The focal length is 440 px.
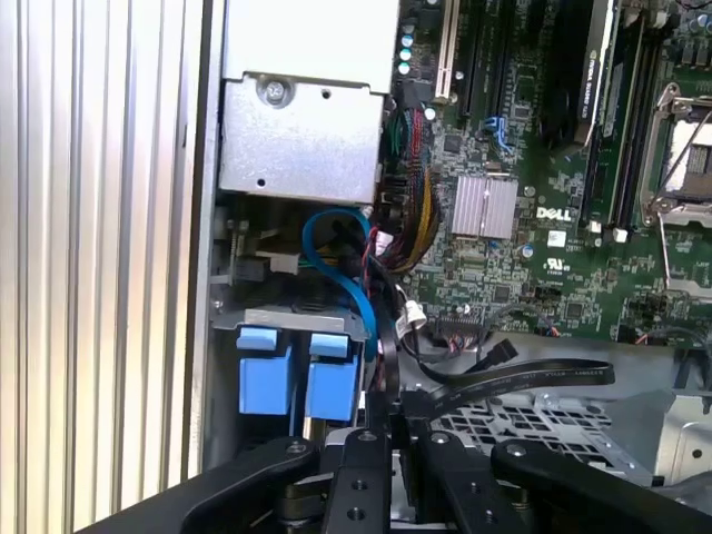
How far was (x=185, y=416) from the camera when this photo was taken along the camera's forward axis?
18.7cm

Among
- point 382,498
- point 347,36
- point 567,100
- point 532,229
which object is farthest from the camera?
point 532,229

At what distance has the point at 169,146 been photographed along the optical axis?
33.5 centimetres

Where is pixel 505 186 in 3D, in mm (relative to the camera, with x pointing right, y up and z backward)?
(105, 60, -309)

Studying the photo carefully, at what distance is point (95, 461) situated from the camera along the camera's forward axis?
36.3cm

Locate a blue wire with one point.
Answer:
(347, 285)

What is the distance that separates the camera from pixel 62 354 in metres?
0.35

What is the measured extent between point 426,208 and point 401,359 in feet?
0.48

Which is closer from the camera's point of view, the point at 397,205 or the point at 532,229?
the point at 397,205

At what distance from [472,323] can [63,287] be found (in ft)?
1.05

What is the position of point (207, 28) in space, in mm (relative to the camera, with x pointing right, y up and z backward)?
(-56, 91, -163)

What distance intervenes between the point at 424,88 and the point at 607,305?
0.21 meters

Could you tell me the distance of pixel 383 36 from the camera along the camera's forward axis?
0.552 feet

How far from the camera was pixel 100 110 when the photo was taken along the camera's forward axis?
1.081 feet

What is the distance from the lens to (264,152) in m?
0.17

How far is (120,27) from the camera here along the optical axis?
0.32m

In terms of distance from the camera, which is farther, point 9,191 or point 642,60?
point 9,191

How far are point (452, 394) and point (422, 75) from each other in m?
0.22

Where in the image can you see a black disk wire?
(524,381)
